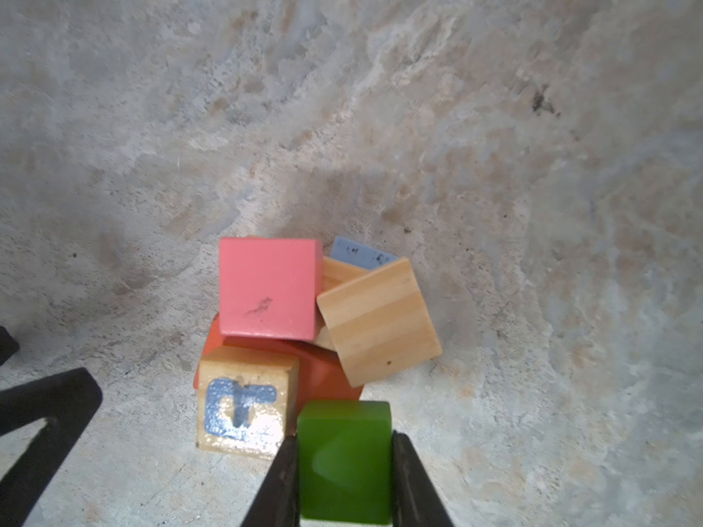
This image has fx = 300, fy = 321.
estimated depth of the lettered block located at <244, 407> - 9.1 cm
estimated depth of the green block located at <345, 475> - 7.9 cm
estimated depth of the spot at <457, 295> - 13.1 cm
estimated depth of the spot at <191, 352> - 13.9 cm
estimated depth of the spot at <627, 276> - 12.6 cm
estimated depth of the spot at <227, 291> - 9.2 cm
